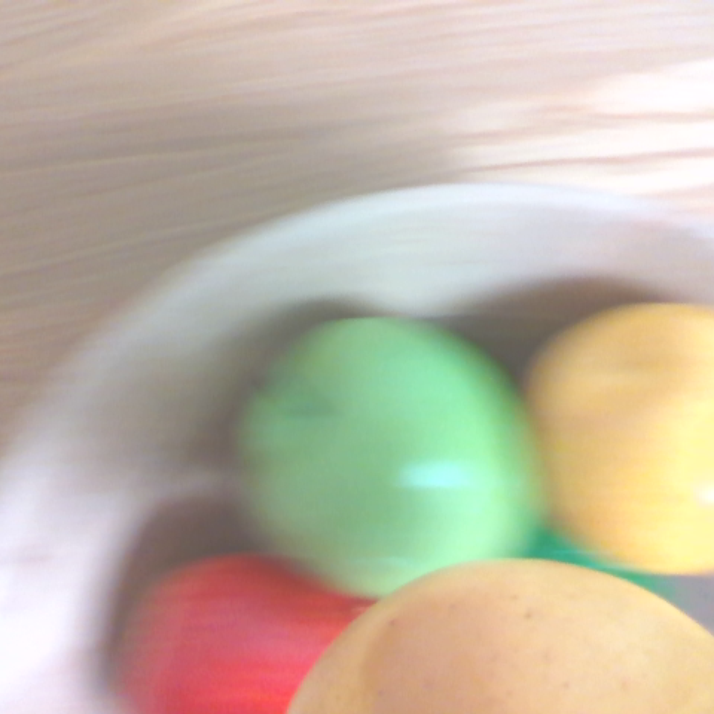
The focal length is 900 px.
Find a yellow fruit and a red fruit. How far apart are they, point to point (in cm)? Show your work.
Yellow fruit: at (658, 435), depth ≈ 21.9 cm
Red fruit: at (231, 640), depth ≈ 26.2 cm
Offset in the image plane ≈ 12.4 cm
Depth offset = 26.2 − 21.9 = 4.3 cm
Total distance = √(offset in the image plane² + depth offset²) = √(12.4² + 4.3²) = 13.1 cm
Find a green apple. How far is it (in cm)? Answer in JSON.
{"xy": [384, 451], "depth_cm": 23.4}
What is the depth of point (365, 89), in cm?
37.2
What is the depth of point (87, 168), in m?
0.380
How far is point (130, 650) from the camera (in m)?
0.327
